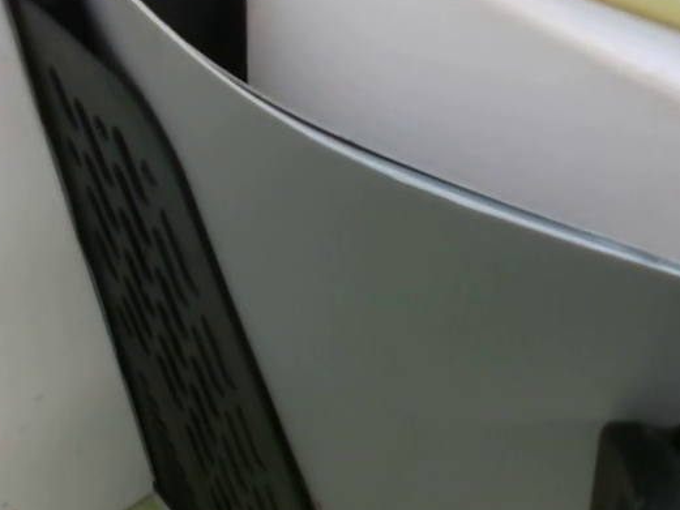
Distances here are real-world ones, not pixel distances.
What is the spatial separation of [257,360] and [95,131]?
9.0 cm

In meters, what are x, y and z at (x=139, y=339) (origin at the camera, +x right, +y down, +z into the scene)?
(-0.084, 0.036, 0.335)

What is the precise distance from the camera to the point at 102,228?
30.0 cm

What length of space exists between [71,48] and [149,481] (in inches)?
10.80

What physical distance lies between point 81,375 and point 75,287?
50 mm

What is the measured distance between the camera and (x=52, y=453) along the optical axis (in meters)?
0.38

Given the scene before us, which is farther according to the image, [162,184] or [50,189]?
[50,189]

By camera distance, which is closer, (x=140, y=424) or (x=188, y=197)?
(x=188, y=197)

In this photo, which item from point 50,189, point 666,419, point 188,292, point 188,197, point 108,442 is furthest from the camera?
point 108,442

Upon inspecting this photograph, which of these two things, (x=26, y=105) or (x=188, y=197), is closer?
(x=188, y=197)

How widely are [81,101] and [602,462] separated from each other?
202mm

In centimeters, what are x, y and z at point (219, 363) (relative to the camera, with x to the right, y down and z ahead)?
(-4.1, 3.7, 26.8)

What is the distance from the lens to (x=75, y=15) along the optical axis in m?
0.25

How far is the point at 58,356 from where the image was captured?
1.168 ft

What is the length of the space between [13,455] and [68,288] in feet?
0.28

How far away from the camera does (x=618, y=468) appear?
0.10 metres

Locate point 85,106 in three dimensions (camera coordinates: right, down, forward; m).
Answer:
(-0.080, -0.047, 0.254)

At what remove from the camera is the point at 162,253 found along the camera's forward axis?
26.3 cm

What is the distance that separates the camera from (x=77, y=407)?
37.8 centimetres

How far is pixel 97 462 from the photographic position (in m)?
0.40

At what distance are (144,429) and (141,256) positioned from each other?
15.7 cm

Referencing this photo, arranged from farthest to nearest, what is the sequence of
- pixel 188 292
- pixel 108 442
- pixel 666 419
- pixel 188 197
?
1. pixel 108 442
2. pixel 188 292
3. pixel 188 197
4. pixel 666 419

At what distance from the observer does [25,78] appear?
28.5cm
